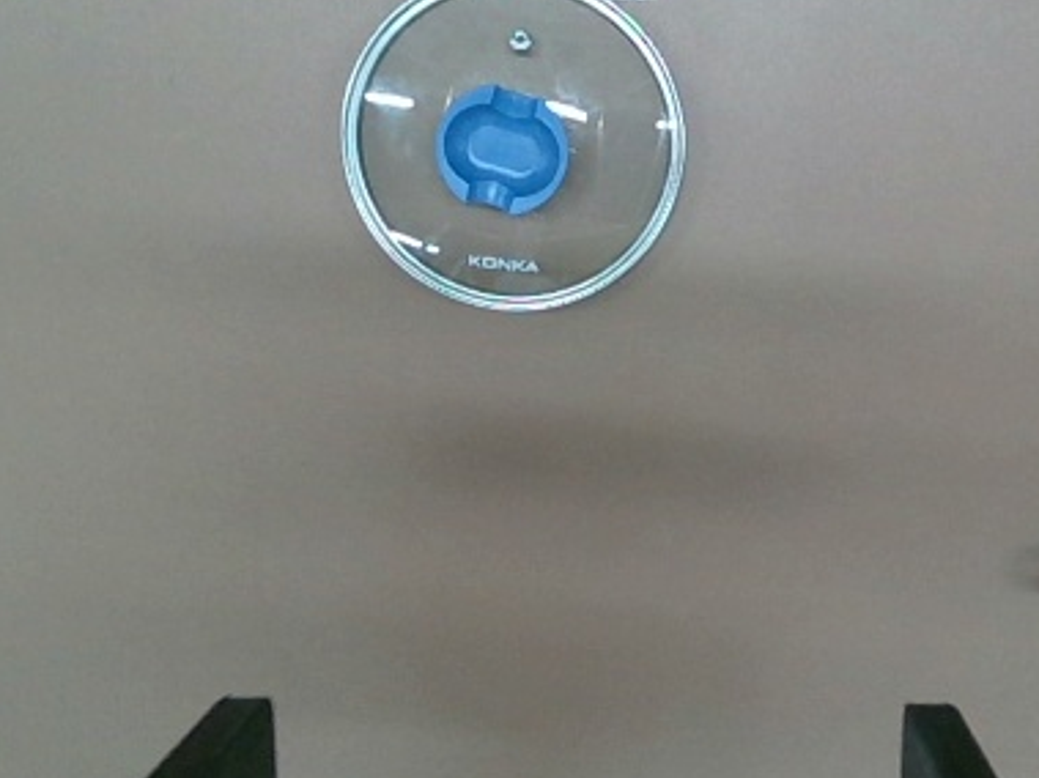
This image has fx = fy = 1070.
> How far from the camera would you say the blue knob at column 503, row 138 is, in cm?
48.4cm
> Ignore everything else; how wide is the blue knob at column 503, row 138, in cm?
6.1cm
